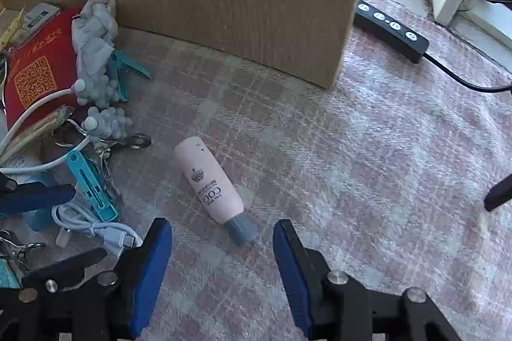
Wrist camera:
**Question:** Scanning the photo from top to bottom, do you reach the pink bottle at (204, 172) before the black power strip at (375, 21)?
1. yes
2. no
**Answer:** 2

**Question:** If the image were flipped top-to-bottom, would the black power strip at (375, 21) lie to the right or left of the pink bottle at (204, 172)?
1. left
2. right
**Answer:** 2

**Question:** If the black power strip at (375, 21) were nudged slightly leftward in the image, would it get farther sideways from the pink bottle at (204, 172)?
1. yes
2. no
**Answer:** 2

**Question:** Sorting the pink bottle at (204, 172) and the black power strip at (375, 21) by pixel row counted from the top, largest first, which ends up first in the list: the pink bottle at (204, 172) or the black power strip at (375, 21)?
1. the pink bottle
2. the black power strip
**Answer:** 1

